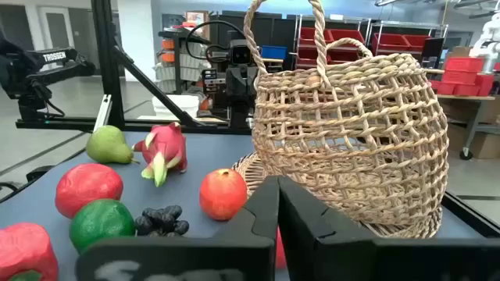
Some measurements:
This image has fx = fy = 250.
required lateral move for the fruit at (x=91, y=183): left
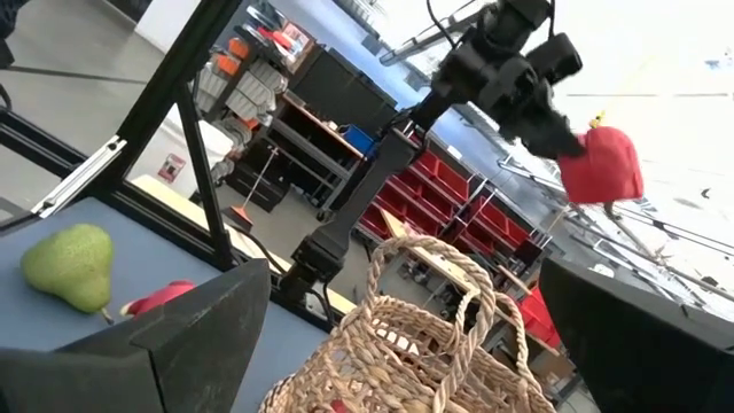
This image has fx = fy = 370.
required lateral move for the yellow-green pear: left
